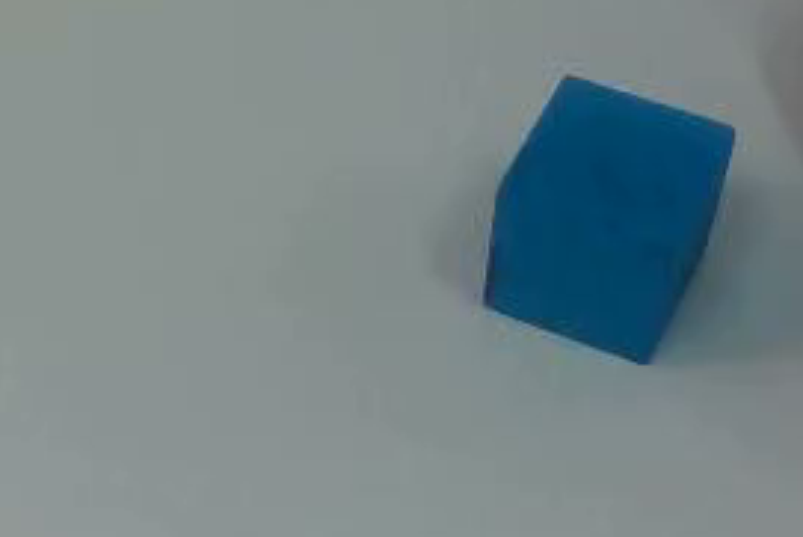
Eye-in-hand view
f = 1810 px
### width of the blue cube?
about 2.1 inches

